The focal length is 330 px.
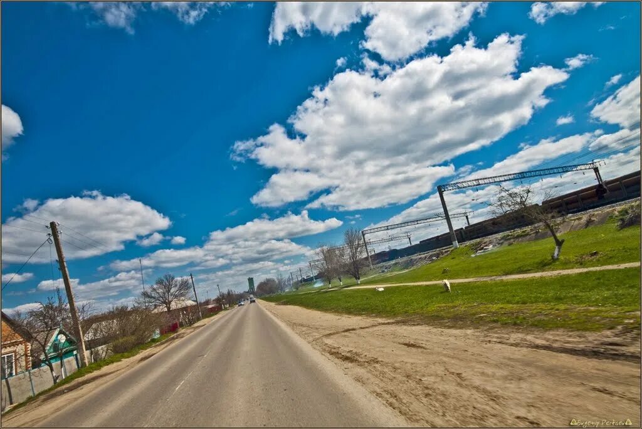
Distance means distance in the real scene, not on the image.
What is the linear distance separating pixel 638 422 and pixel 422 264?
51537 mm

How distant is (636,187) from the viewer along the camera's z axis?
33812mm

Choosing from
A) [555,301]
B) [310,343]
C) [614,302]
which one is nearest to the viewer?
[614,302]

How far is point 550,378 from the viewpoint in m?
5.78

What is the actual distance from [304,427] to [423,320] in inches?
415

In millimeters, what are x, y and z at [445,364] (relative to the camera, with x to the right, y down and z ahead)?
(2894, 3478, 7758)

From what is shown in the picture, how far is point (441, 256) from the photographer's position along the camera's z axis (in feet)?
170

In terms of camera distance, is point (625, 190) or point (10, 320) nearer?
point (10, 320)

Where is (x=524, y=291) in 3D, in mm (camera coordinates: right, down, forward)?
(9092, 3460, 14906)

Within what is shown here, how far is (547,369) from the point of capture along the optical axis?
6.23 m

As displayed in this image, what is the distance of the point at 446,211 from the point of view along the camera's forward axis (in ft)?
179

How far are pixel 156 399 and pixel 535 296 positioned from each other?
13544mm

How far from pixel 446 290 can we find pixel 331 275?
49.0 metres

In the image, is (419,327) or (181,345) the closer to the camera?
(419,327)

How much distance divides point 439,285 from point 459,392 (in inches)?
843

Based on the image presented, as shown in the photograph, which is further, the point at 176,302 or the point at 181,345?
the point at 176,302

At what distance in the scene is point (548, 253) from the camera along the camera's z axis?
82.4 ft

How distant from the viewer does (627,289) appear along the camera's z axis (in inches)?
419

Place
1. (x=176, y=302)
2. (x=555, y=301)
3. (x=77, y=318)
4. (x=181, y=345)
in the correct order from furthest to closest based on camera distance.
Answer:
(x=176, y=302) → (x=181, y=345) → (x=77, y=318) → (x=555, y=301)

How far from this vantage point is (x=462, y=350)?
860 centimetres

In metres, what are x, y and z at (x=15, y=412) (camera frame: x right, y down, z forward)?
(-12.58, 8.14, 13.73)

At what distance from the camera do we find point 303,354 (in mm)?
11805

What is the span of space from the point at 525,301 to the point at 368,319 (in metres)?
8.23
